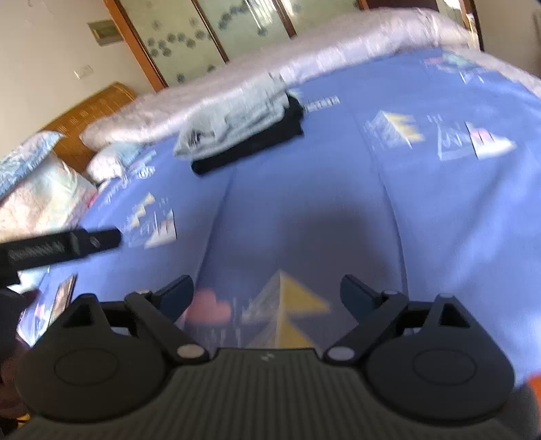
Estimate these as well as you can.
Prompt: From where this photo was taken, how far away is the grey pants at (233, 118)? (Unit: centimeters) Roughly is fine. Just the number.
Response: 46

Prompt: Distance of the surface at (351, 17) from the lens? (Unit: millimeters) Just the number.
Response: 983

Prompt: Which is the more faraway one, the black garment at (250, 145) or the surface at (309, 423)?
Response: black garment at (250, 145)

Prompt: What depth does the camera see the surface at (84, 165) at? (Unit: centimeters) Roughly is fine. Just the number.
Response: 107

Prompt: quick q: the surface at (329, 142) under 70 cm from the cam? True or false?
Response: true

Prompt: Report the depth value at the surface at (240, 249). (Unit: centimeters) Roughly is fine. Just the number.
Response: 32

